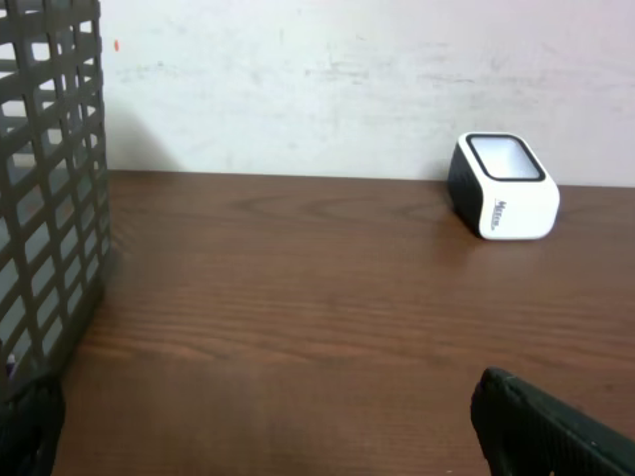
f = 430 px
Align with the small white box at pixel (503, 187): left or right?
right
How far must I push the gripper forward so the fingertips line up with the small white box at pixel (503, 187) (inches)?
about 14.2 inches
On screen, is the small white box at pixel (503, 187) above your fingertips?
yes
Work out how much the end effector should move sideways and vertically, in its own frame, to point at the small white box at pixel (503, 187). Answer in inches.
right by 9.9 inches and down by 3.1 inches
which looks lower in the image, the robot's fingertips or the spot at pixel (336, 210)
the robot's fingertips
